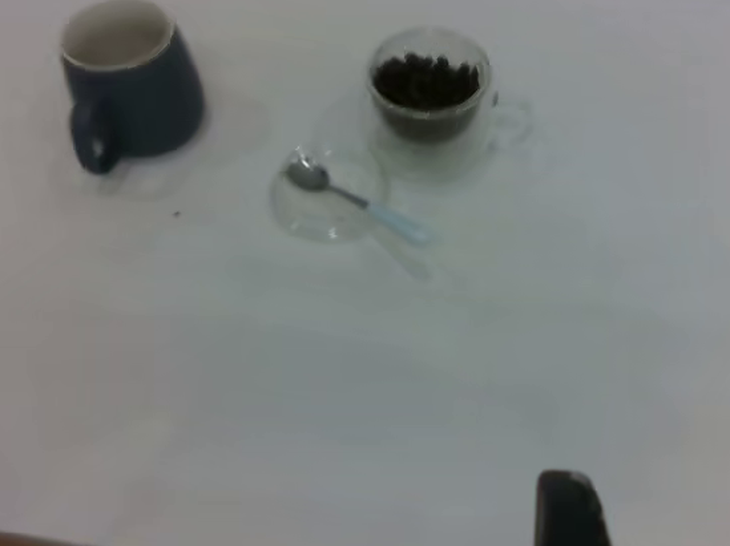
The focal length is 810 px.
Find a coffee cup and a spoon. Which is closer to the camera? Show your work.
Coffee cup: at (130, 73), depth ~ 54.3 cm
Spoon: at (306, 172), depth ~ 60.3 cm
Comparison: 54.3 < 60.3
Closer: coffee cup
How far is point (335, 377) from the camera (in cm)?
51.6
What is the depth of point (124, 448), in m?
0.490
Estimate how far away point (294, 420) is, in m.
0.500
